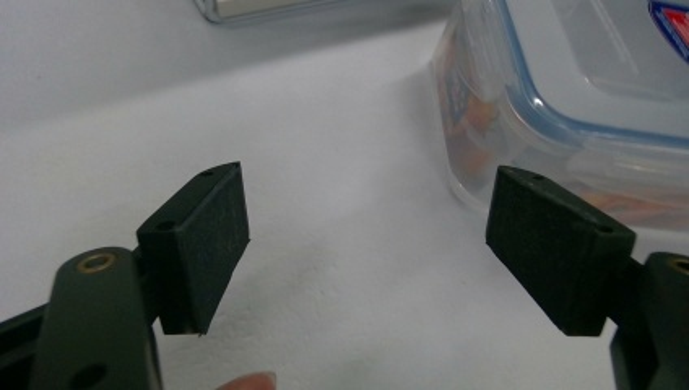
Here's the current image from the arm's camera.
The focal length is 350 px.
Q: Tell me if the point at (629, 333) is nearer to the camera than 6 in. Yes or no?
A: yes
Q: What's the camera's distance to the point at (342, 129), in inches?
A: 7.0 in
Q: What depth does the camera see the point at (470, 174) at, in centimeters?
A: 17.5 cm
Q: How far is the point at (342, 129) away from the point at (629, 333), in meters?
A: 0.137 m
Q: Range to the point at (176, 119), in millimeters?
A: 162 mm
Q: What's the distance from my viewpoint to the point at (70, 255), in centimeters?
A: 12.5 cm
